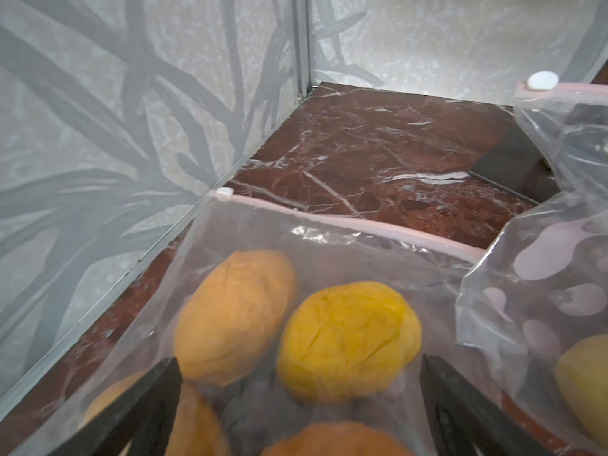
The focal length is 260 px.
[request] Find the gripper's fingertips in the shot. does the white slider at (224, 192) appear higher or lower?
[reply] Higher
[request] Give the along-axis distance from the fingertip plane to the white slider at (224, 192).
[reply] About 18.4 cm
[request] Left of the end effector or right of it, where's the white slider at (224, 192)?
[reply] Left
